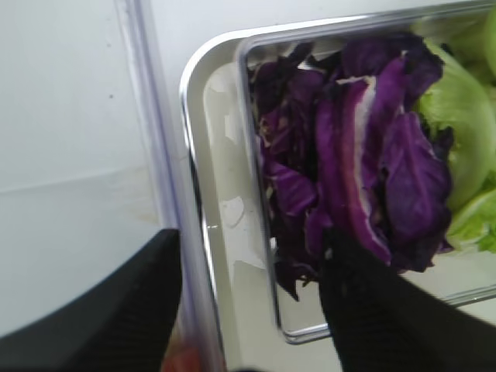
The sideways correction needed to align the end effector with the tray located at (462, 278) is 5.1 in to the right.
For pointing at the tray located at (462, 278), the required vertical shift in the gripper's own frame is down.
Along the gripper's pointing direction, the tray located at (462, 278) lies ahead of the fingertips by 3.5 in.
